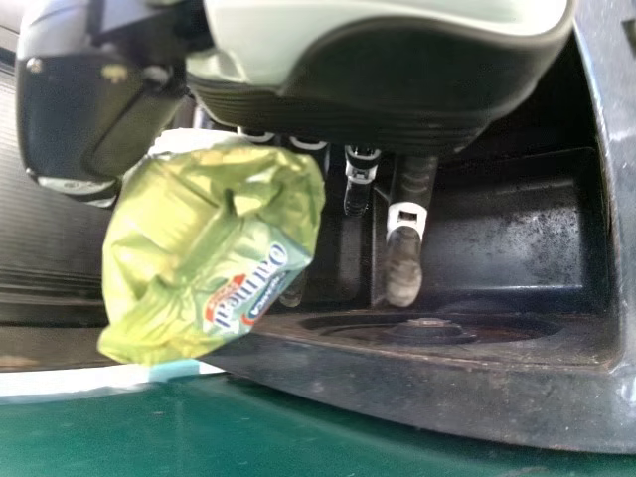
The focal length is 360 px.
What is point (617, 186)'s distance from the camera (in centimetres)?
11.7

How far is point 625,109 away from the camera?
0.369 feet

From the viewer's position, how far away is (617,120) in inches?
4.59

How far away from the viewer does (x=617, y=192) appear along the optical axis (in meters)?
0.117

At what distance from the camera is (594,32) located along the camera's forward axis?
12.3 centimetres
